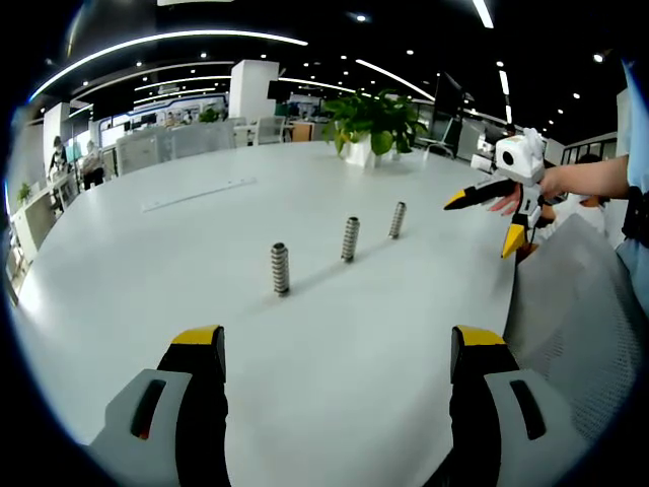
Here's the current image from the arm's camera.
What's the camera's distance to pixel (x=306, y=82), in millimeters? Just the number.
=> 5078
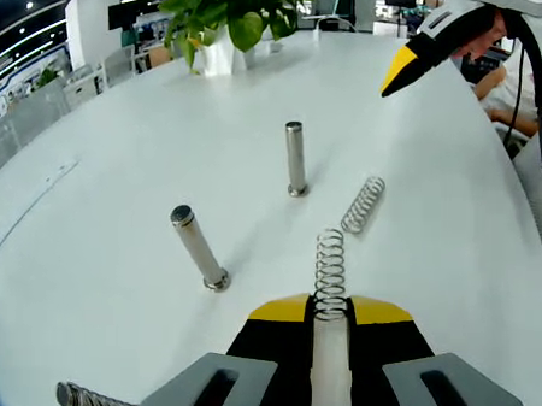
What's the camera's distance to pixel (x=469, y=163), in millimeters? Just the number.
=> 205
